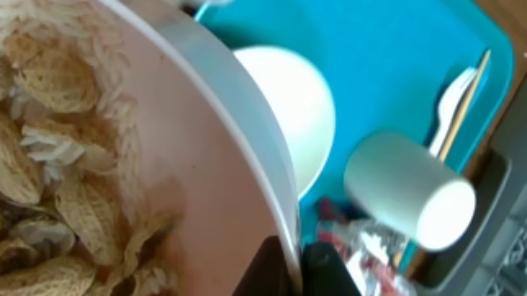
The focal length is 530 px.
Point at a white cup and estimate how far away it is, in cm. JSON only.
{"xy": [406, 188], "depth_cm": 39.2}
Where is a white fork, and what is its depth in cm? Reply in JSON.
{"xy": [457, 87], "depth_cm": 47.5}
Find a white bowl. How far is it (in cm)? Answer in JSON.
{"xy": [287, 77], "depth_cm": 33.9}
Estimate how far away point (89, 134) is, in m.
0.128
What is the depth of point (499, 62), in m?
0.491
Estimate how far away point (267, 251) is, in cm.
8.5
